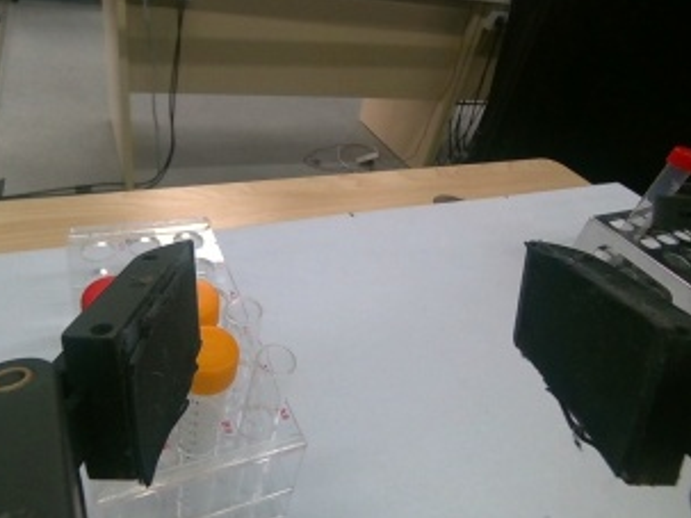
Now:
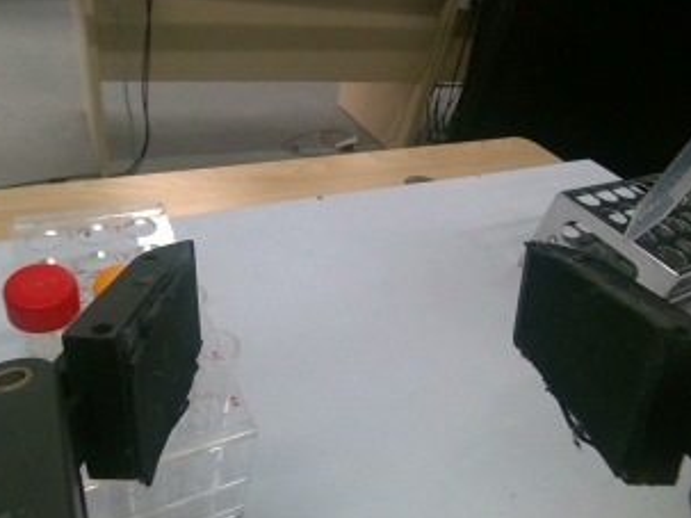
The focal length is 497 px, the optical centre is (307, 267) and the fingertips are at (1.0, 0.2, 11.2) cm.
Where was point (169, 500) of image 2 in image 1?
[214, 509]
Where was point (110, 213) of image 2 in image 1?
[158, 225]
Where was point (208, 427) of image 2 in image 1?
[258, 439]
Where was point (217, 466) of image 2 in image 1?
[263, 477]
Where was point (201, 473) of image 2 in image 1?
[247, 483]
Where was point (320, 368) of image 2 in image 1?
[357, 383]
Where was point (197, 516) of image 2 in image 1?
out of view
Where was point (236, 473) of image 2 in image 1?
[280, 484]
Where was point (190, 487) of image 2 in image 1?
[235, 496]
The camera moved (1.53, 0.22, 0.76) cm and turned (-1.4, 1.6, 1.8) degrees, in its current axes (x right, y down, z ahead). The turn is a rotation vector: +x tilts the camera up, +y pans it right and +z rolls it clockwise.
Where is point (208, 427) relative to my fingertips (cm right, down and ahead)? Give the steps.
Same point in image 1: (258, 439)
Lens distortion: small
Corrected for the turn = (258, 439) rotated by (1.4, -1.6, -1.8) degrees = (250, 428)
Parallax in x = 250 - 208 = 42 px
Pixels from centre = 250 - 307 = -57 px
Depth = (focal length * move right - pixels from centre * move ahead) / parallax = (497 * 1.53 - (-57) * 0.76) / 42 = (760.41 - (-43.32)) / 42 = 803.73 / 42 = 19.1 cm
Right of the camera = (x - centre x) * depth / focal length = (208 - 307) * 19.1 / 497 = -3.8 cm
Down from the camera = (y - centre y) * depth / focal length = (427 - 267) * 19.1 / 497 = 6.1 cm
From the fingertips = (right, down, depth) - fingertips = (-3.8, 6.1, 19.1) - (1.0, 0.2, 11.2) = (-4.8, 5.9, 7.9) cm
Between the fingers? no
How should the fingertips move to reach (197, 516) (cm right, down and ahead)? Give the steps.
Same point in image 1: out of view, so can't triangulate
Depth ~ 21.7 cm
Right of the camera = (x - centre x) * depth / focal length = (197 - 307) * 21.7 / 497 = -4.8 cm
Down from the camera = (y - centre y) * depth / focal length = (516 - 267) * 21.7 / 497 = 10.9 cm
From the fingertips = (right, down, depth) - fingertips = (-4.8, 10.9, 21.7) - (1.0, 0.2, 11.2) = (-5.8, 10.7, 10.5) cm
Between the fingers? no
